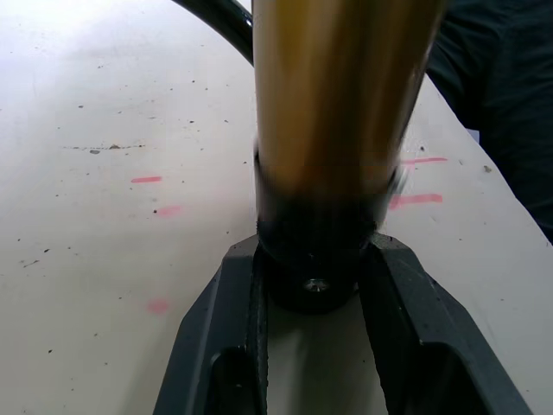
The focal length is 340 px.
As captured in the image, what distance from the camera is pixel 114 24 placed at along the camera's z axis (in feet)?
0.698

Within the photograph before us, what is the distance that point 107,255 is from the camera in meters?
0.106

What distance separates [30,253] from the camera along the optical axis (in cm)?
10.7

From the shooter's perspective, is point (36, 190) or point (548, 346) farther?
point (36, 190)

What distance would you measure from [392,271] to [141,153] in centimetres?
11.2

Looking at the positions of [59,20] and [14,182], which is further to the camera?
[59,20]

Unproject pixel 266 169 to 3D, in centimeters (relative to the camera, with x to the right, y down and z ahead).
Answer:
(-0.2, -0.7, 6.3)

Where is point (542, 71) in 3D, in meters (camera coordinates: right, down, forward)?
(0.400, -0.204, 0.500)

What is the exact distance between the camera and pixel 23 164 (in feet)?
0.441

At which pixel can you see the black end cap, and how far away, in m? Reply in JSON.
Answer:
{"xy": [316, 260], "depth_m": 0.073}

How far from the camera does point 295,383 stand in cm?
8.4

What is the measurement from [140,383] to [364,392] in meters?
0.055

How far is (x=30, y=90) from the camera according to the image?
0.167 metres

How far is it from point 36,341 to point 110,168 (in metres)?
0.068

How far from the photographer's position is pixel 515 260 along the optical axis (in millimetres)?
108

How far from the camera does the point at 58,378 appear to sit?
0.273 feet

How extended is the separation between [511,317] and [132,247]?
116 mm

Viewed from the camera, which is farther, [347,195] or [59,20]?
[59,20]
